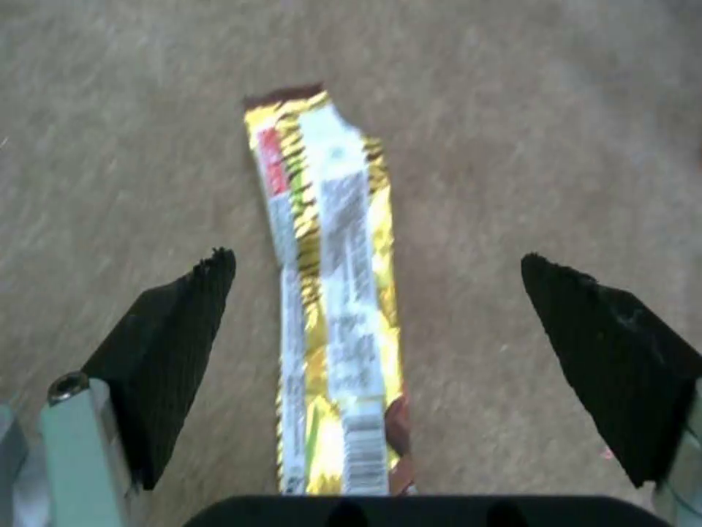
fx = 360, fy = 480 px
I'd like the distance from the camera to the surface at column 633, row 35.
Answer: about 15.5 inches
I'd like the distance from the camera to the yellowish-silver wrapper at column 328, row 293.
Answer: about 8.6 inches
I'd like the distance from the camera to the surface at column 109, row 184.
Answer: about 8.1 inches
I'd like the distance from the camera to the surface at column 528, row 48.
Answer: about 13.3 inches
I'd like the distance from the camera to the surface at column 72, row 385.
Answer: about 2.6 inches
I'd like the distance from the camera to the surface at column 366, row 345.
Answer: about 8.5 inches
